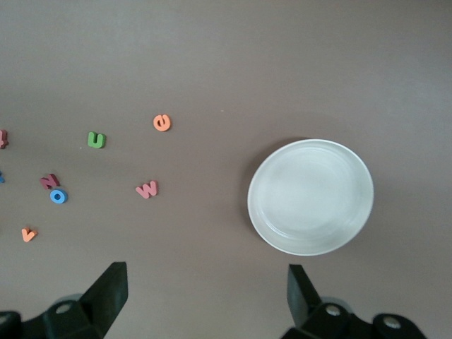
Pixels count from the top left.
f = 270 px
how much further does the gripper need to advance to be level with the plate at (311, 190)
The plate at (311, 190): 28.6 cm.
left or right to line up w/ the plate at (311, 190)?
Right, I think.
